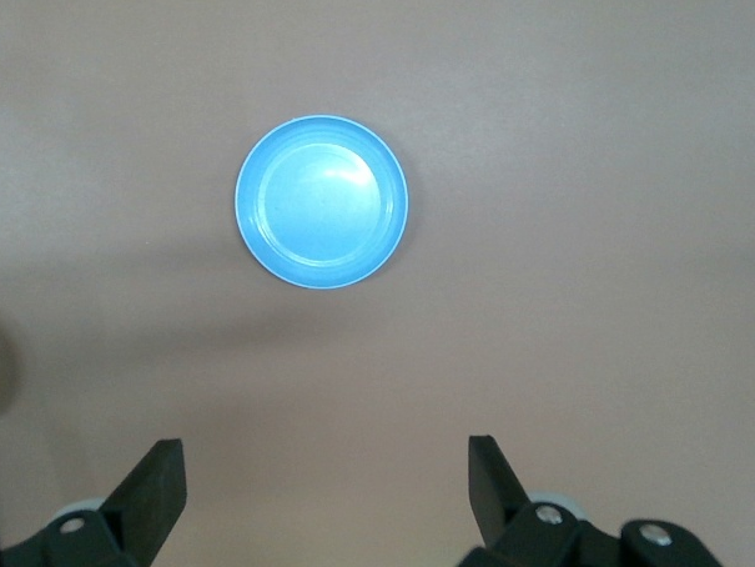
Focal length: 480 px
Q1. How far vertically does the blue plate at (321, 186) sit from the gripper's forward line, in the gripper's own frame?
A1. 10.9 cm up

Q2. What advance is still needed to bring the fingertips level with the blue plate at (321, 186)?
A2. 41.9 cm

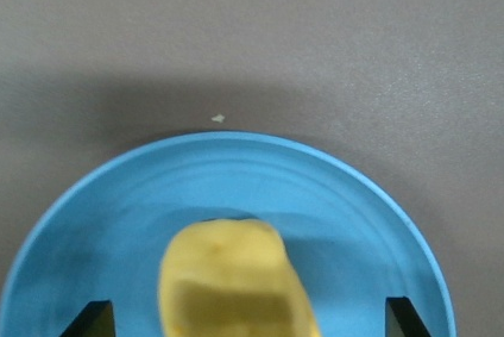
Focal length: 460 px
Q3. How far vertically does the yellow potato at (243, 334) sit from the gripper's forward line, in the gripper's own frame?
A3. 2.3 cm down

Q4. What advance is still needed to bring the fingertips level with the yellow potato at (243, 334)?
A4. 2.5 cm

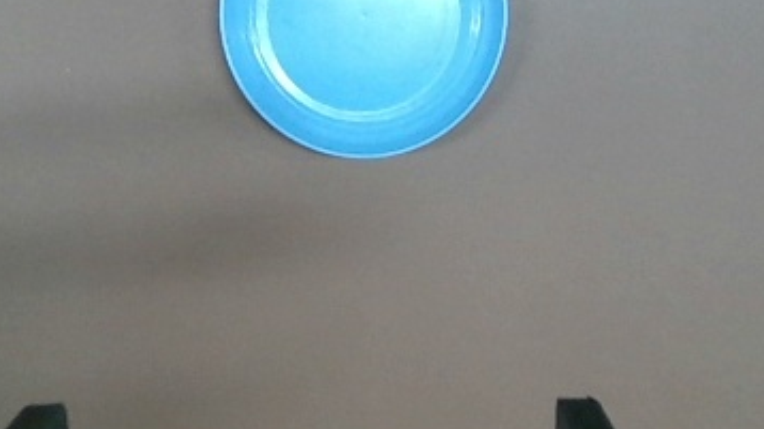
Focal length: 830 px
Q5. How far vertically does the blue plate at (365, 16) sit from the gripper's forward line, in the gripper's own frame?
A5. 8.0 cm up

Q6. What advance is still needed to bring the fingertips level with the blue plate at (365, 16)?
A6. 43.2 cm

